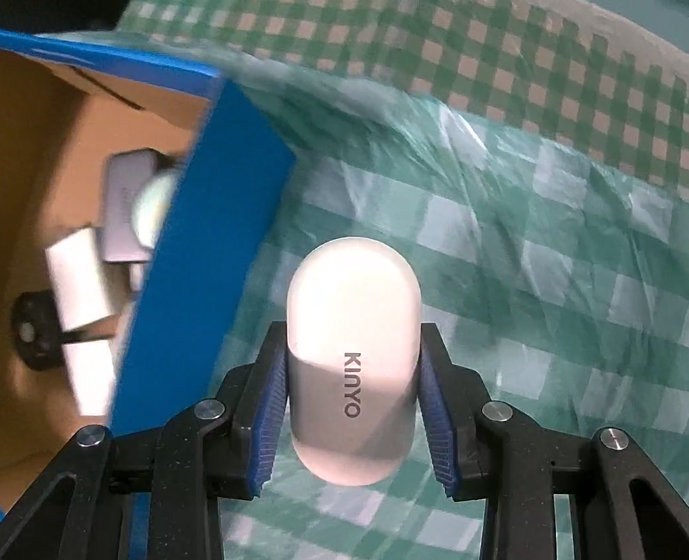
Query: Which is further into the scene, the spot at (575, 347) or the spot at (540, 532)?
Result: The spot at (575, 347)
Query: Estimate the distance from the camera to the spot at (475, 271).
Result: About 21.9 cm
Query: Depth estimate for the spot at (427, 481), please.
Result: About 22.3 cm
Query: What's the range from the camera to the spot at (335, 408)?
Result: About 10.9 cm
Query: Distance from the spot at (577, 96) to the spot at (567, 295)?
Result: About 49.4 cm
